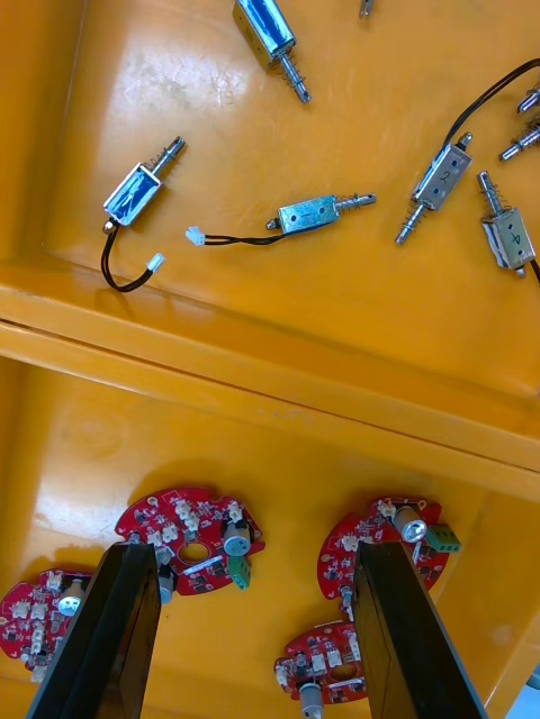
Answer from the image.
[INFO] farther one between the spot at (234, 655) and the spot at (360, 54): the spot at (234, 655)
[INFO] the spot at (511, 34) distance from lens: 21.6 centimetres
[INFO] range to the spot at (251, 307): 25.0 centimetres
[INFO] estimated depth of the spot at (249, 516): 27.3 centimetres
